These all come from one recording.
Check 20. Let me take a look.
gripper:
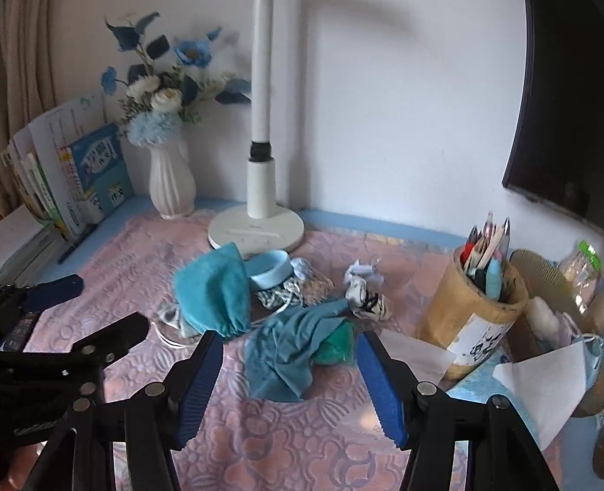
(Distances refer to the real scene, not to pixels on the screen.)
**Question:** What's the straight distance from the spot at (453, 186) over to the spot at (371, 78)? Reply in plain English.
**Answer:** About 23.7 centimetres.

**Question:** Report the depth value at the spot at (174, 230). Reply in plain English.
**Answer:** 43.4 centimetres from the camera.

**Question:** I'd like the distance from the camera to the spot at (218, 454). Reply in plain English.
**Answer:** Somewhere near 18.2 centimetres.

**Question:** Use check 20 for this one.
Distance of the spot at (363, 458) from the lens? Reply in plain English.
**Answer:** Depth: 18.5 centimetres.

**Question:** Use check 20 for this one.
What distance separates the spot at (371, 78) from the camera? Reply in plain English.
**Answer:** I'd estimate 33.9 centimetres.

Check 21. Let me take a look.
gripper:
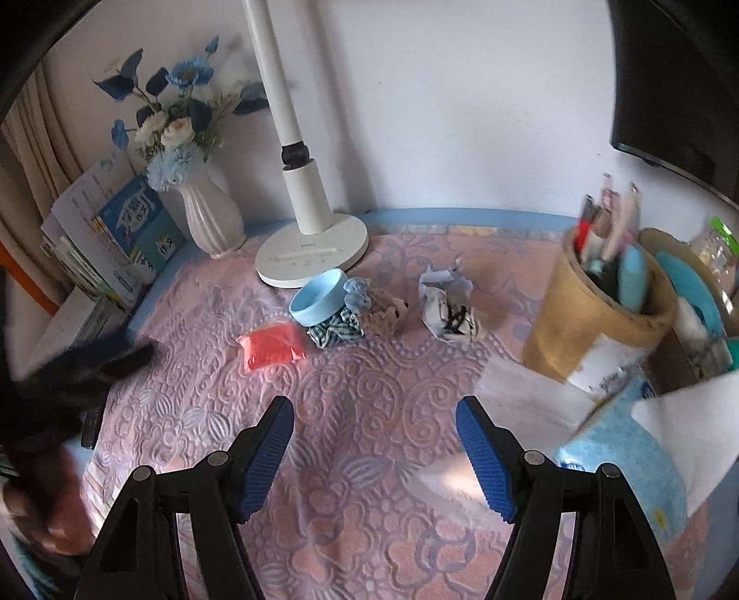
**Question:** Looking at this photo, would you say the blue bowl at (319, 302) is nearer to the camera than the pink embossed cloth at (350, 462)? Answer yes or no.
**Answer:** no

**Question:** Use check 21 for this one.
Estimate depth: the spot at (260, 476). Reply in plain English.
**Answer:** Depth: 7.4 centimetres.

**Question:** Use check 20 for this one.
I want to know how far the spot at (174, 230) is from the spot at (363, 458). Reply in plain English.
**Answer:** It comes to 43.7 centimetres.

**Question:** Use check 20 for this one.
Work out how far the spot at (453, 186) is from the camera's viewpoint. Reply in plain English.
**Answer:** The depth is 42.7 centimetres.

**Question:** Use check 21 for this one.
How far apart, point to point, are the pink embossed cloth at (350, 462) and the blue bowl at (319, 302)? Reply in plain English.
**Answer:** ~14.4 centimetres

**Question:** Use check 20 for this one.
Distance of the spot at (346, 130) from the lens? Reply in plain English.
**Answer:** I'd estimate 41.9 centimetres.

